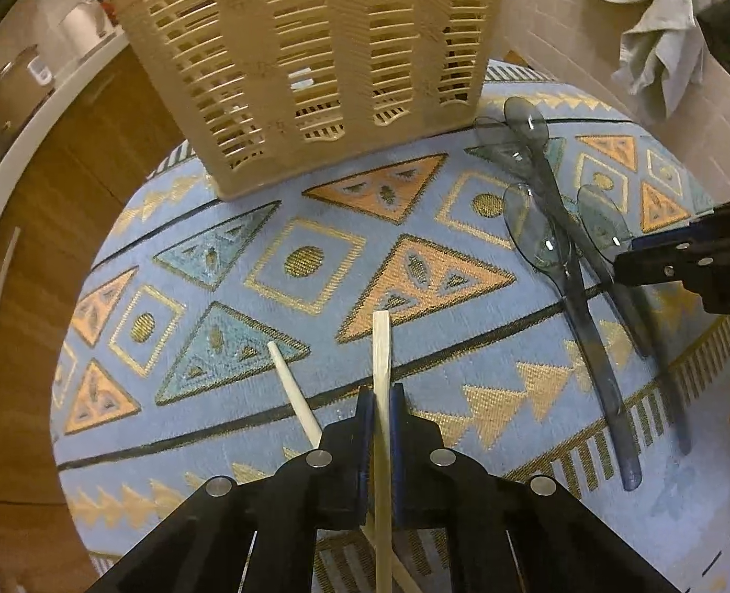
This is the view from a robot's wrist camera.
The distance from the camera to the surface at column 147, row 514 comes out to 11.2 cm.
The camera is separated from the surface at column 598, row 396 by 11.9 cm.
The distance between the lens and the surface at column 292, row 393 is 13.3 cm.
